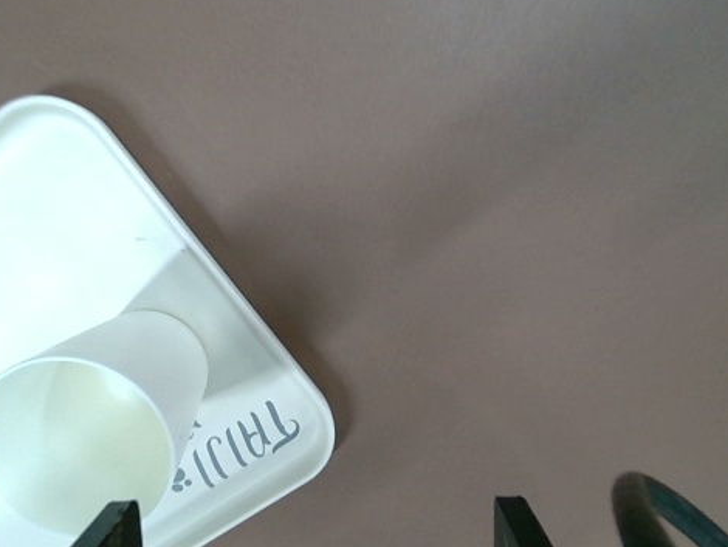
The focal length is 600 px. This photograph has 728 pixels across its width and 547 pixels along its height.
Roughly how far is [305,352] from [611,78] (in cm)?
18.4

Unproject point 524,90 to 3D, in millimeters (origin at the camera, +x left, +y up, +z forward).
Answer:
(-68, 78, 258)

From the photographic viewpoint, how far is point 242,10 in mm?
254

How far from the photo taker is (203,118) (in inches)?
10.45

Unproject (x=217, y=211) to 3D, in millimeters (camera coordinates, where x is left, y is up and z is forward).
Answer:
(67, 28, 276)

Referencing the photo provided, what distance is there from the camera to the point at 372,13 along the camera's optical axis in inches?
9.93

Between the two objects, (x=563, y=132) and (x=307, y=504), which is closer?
(x=563, y=132)

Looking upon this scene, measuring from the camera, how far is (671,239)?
0.892ft

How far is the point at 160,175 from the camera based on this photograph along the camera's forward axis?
0.27 metres

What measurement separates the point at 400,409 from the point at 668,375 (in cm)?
13.1

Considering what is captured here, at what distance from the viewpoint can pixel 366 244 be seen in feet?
0.91

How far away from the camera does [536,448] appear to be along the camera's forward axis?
301 mm

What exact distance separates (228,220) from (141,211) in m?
0.04

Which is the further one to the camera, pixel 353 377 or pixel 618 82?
pixel 353 377

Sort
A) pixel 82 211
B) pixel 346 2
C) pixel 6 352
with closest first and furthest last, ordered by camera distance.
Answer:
pixel 346 2 < pixel 82 211 < pixel 6 352

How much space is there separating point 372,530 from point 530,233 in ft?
0.58

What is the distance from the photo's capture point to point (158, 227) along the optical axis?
27.5 cm
